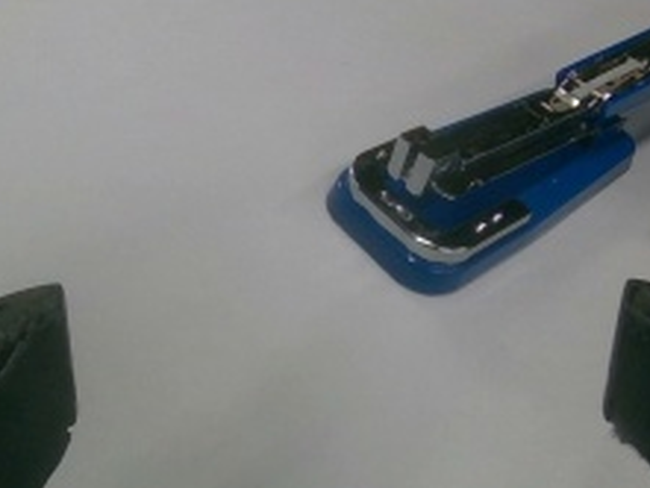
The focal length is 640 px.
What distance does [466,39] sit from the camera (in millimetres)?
329

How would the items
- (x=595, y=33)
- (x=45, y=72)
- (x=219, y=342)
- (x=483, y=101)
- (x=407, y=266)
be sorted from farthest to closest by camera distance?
(x=595, y=33), (x=483, y=101), (x=45, y=72), (x=407, y=266), (x=219, y=342)

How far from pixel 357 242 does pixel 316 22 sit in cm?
14.6

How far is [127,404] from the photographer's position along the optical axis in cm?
16.2

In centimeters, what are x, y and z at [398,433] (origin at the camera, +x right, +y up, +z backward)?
(2.0, -5.2, -17.3)

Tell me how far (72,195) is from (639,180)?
0.224m

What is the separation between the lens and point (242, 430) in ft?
0.538

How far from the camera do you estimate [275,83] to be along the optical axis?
0.896ft

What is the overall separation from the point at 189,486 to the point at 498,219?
5.12 inches

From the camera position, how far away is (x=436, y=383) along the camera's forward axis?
18.6 cm

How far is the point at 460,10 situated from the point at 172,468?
289 millimetres

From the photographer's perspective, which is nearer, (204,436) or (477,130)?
(204,436)

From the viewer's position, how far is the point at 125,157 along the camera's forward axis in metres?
0.226

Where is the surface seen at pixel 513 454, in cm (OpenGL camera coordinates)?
(5.1, -5.7, -17.5)

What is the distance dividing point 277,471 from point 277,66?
184 millimetres

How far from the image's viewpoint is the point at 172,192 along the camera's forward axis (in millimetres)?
218

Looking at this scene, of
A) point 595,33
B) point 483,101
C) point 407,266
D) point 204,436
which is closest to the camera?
point 204,436

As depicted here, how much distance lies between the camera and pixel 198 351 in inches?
6.98

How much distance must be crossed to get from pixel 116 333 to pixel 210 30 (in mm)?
170

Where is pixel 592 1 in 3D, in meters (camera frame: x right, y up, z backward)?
(0.154, 0.140, -0.388)

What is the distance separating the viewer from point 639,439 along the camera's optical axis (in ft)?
0.292

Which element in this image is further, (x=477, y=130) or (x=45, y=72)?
(x=45, y=72)

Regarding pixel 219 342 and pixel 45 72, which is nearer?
pixel 219 342
